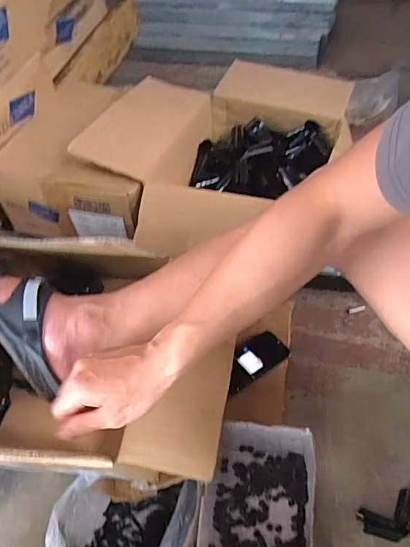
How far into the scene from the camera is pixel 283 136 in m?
0.922

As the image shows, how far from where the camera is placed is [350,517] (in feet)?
1.932

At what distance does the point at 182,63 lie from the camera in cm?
156.9

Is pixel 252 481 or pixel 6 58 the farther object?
pixel 6 58

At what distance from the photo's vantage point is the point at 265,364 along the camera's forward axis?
76.4 cm

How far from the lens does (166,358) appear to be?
0.431m

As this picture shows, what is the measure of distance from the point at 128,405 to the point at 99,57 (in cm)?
106.3

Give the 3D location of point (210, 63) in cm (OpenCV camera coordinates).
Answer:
(2.6, -62.0, 152.5)

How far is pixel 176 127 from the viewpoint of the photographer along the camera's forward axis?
3.204 ft

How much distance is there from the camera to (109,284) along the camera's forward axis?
74.0 cm

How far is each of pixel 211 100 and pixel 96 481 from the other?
30.11 inches

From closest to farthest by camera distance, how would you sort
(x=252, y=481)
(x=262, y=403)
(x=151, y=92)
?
(x=252, y=481) < (x=262, y=403) < (x=151, y=92)

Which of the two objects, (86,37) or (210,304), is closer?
(210,304)

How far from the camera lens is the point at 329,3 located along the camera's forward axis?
1571 millimetres

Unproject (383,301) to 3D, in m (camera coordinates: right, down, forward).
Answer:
(0.231, 0.041, 0.557)

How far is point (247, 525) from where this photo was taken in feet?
1.943

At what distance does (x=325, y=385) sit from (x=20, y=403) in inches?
19.77

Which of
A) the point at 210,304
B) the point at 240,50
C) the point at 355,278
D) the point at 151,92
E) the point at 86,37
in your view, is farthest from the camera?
the point at 240,50

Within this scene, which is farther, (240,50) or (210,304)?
(240,50)

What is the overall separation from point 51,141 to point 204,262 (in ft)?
1.828

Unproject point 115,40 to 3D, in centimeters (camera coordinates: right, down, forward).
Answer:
(-22.3, -57.7, 130.9)

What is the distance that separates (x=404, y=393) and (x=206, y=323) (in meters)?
0.474

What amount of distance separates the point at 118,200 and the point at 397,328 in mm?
486
